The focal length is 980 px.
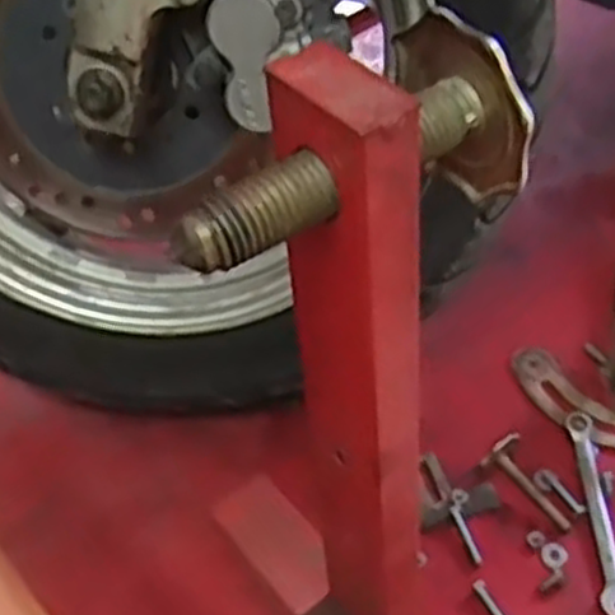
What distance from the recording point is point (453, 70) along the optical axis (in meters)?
0.270

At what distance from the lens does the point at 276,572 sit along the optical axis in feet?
1.776

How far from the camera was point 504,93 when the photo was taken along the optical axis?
254 millimetres

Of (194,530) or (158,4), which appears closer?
(158,4)

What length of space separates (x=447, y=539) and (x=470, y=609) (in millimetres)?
45

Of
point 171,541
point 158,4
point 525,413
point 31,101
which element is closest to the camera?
point 158,4

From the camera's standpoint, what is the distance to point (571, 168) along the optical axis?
80.6 centimetres

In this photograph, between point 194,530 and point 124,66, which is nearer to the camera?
point 124,66

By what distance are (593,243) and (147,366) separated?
370 millimetres

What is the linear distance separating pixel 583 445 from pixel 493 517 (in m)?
0.078

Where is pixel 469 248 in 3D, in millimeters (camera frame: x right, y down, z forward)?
(94, -34, 567)

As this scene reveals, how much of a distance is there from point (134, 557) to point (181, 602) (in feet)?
0.139

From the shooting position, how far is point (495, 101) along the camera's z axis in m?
0.260

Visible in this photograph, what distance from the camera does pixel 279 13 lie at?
0.448 metres

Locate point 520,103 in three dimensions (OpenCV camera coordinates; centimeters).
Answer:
(5.5, -5.3, 25.0)

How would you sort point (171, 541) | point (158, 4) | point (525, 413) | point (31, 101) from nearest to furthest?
point (158, 4) → point (31, 101) → point (171, 541) → point (525, 413)

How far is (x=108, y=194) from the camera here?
549mm

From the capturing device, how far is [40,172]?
548 millimetres

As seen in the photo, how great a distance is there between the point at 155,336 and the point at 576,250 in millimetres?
348

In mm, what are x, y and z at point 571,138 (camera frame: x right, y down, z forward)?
(231, -149, 841)

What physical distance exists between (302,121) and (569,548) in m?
0.401

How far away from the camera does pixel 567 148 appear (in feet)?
2.711
